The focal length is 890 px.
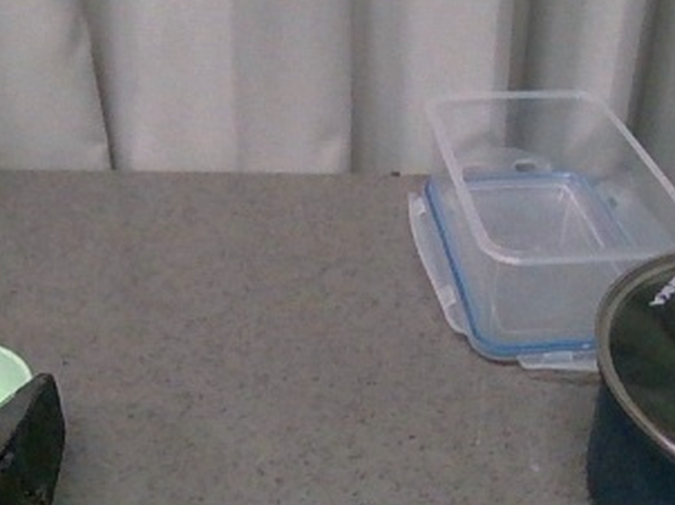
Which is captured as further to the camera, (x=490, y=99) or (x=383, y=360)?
(x=490, y=99)

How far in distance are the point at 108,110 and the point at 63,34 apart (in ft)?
0.240

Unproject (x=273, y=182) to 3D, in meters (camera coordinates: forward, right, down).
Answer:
(0.702, -0.050, -0.056)

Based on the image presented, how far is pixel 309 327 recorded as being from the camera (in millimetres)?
546

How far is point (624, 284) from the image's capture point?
420 mm

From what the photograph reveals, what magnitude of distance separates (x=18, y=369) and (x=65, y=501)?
7.0 cm

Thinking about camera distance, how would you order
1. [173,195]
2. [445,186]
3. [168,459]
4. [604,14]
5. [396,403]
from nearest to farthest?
[168,459] < [396,403] < [445,186] < [604,14] < [173,195]

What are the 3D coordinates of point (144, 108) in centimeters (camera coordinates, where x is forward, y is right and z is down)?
(67.6, -14.8, -11.1)

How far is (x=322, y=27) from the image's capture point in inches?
25.19

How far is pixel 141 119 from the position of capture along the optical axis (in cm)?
68.3

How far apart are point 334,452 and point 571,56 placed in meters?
0.372

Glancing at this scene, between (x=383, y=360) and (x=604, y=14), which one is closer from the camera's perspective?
(x=383, y=360)

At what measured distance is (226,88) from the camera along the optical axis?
2.179 feet

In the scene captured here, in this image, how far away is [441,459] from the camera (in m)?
0.453

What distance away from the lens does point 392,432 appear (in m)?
0.470

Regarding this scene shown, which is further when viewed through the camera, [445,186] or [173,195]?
[173,195]

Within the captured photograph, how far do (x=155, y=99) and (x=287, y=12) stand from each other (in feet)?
0.408

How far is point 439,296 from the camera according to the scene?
542 millimetres

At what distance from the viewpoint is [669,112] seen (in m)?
0.706

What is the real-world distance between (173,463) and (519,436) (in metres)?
0.178

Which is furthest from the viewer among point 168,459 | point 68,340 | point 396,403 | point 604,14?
point 604,14

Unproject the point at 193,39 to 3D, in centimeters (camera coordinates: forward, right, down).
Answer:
(64.1, -10.5, -15.6)

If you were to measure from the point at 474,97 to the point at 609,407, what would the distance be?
12.86 inches
